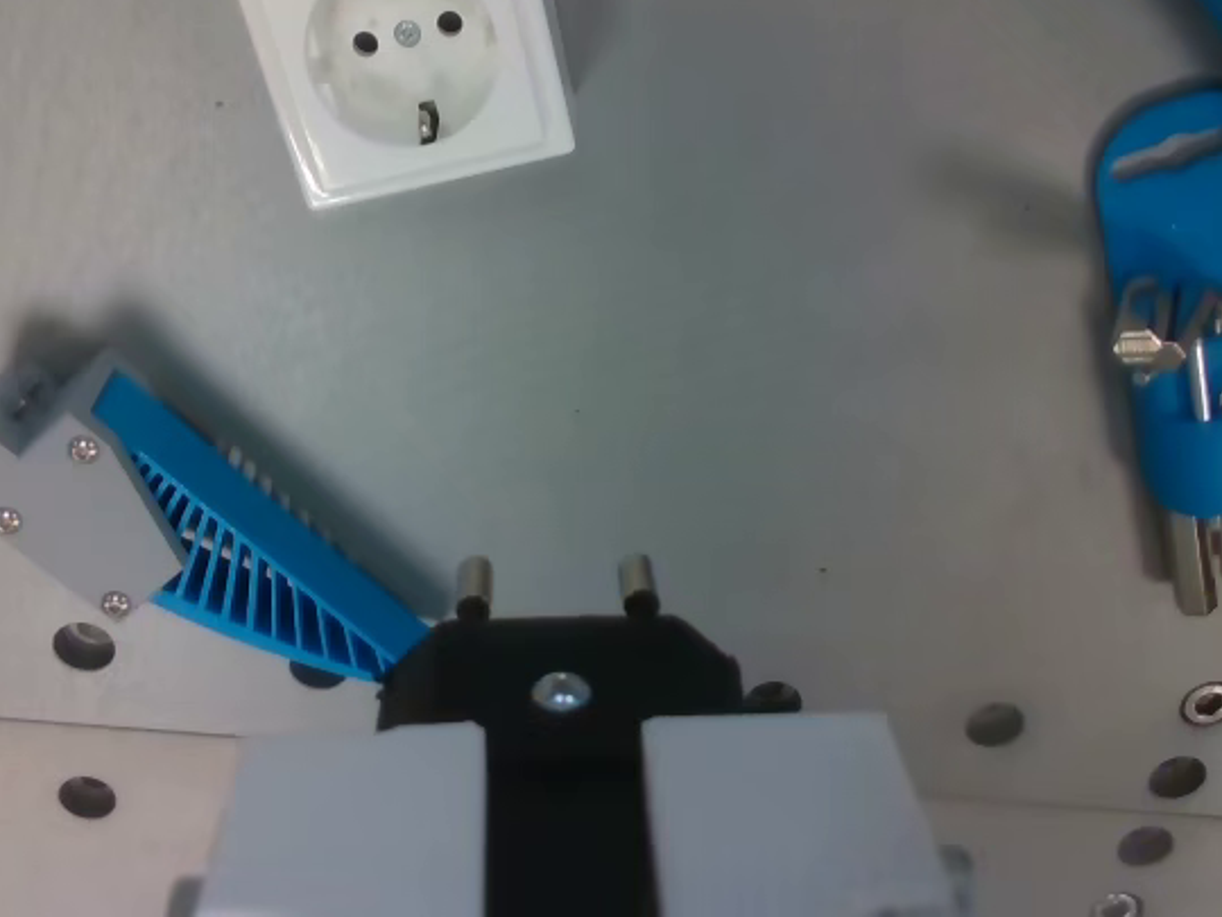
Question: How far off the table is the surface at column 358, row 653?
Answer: 0.027 m

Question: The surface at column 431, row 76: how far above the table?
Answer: 0.035 m

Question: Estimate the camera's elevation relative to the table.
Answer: 0.336 m

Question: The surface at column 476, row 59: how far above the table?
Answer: 0.039 m

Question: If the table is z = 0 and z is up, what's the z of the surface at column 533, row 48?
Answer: 0.051 m

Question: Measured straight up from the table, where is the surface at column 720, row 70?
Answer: 0.000 m

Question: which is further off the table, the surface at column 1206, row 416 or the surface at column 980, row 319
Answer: The surface at column 1206, row 416

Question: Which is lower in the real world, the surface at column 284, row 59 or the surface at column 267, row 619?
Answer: The surface at column 267, row 619

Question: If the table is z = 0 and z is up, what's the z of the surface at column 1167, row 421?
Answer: 0.019 m

